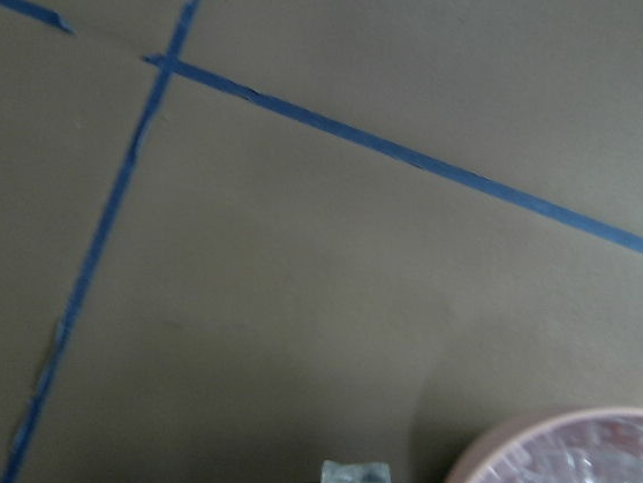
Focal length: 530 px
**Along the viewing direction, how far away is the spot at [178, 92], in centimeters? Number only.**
37.8

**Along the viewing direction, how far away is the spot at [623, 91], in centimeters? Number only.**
37.7

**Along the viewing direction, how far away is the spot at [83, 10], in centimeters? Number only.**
37.9

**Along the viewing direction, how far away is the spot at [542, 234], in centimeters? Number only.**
37.7

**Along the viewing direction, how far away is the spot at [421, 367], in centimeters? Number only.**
37.7

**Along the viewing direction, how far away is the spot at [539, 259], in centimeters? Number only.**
37.6

